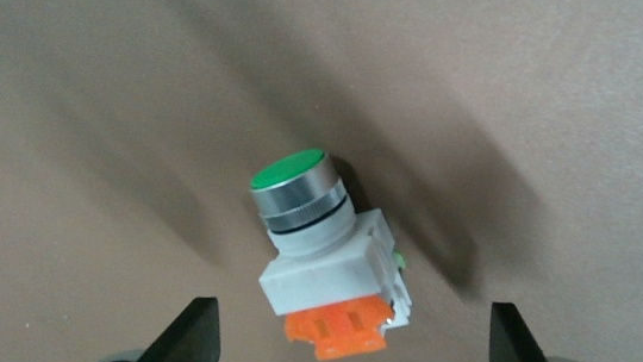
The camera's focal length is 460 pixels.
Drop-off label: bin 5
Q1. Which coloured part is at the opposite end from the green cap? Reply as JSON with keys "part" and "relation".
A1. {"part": "orange piece", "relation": "at the opposite end from the green cap"}

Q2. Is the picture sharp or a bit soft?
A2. A bit soft

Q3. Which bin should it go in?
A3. It should go in bin 5.

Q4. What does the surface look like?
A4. Plain, brownish-beige surface

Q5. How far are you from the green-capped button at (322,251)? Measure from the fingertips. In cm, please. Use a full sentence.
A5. Distance from the claw tips to the green-capped button at (322,251) is estimated at 4 centimeters.

